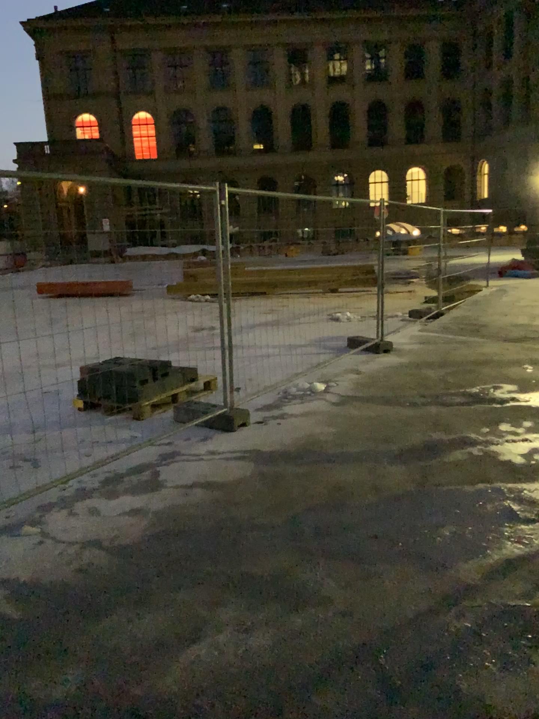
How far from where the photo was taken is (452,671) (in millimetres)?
2143

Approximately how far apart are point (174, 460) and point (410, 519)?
5.70 feet

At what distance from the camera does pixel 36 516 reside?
11.2 feet

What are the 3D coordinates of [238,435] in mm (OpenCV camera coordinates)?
(-233, 658, 4668)

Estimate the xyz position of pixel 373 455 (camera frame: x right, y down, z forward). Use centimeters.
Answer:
(75, 73, 422)

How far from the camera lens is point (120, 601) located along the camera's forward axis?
2.61 meters

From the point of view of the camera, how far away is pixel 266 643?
2316 millimetres

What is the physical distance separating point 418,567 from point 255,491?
3.96ft

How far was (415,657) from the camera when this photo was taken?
2215 mm

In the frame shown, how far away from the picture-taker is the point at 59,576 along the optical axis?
9.24ft

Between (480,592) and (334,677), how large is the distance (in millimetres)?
828

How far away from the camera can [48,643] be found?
235 cm

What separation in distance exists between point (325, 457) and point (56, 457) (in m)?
1.92

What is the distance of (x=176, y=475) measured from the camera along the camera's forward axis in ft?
13.1

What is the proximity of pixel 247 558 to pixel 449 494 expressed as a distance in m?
1.35

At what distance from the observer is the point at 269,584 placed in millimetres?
2709

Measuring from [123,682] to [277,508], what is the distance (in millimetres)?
1483

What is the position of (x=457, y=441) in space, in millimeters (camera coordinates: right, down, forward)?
(1411, 666, 4430)
